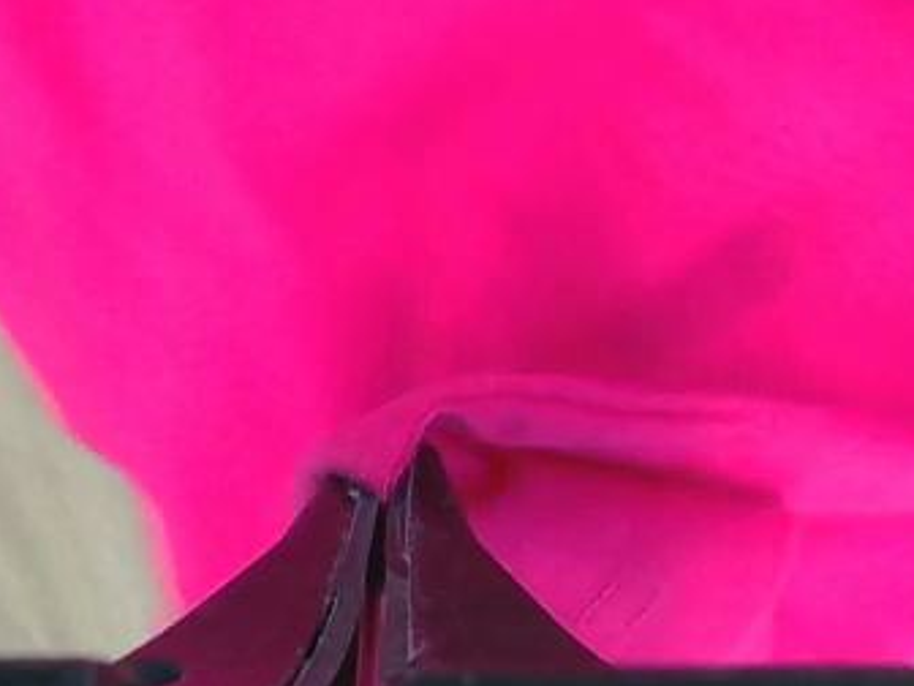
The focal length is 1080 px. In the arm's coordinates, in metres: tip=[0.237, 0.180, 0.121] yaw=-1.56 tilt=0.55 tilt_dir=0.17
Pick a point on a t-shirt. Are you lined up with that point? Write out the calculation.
T-shirt: pixel (697, 213)
Spot straight below the gripper: (447, 284)
Error right in the image: about 0.052 m
Error up in the image: about 0.016 m
Image right, in the arm's axes = (cos(yaw), sin(yaw)) = (cos(-1.56), sin(-1.56)) = (0.011, -1.000)
Image up, in the arm's axes = (-sin(yaw), cos(yaw)) = (1.000, 0.011)
Move = error right * image right + error up * image up = 0.052 * (0.011, -1.000) + 0.016 * (1.000, 0.011) = (0.017, -0.052) m
New position = tip + move = (0.237, 0.180) + (0.017, -0.052) = (0.254, 0.128) m
Length of the move = sqrt(0.017^2 + (-0.052)^2) = 0.055 m
Lined up (within 0.02 m)? 0.055 >= 0.02, so no
